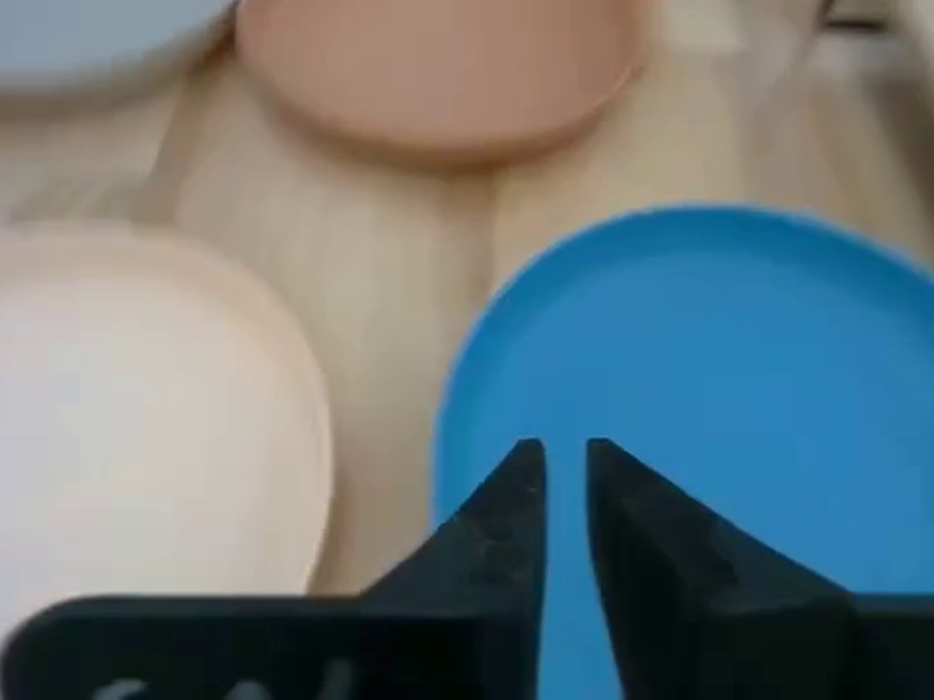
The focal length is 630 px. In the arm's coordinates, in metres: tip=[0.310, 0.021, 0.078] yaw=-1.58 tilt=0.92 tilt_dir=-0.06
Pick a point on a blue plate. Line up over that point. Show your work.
Blue plate: at (771, 407)
Going straight down, the gripper lands at: (526, 577)
Offset right in the image: about 0.082 m
Offset up in the image: about 0.056 m
Image right, in the arm's axes = (cos(yaw), sin(yaw)) = (cos(-1.58), sin(-1.58)) = (-0.009, -1.000)
Image up, in the arm's axes = (-sin(yaw), cos(yaw)) = (1.000, -0.009)
Move = offset right * image right + offset up * image up = 0.082 * (-0.009, -1.000) + 0.056 * (1.000, -0.009) = (0.055, -0.083) m
New position = tip + move = (0.310, 0.021) + (0.055, -0.083) = (0.365, -0.062) m
Length of the move = sqrt(0.055^2 + (-0.083)^2) = 0.100 m
Already lined up (within 0.02 m)? 0.100 >= 0.02, so no
